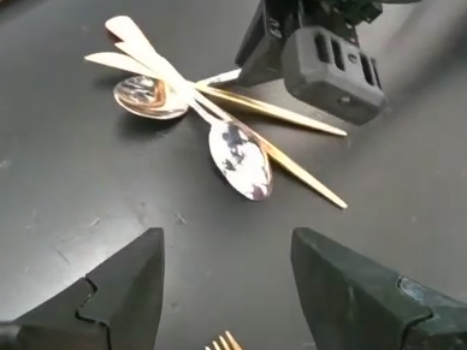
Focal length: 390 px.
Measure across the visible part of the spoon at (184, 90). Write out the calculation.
Physical size ≈ 19.7 cm
Endpoints: (125, 17), (269, 193)
Apparent size = √((269 − 125)² + (193 − 17)²) = 227 px
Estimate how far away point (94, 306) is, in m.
0.063
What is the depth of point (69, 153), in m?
0.286
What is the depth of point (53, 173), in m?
0.278
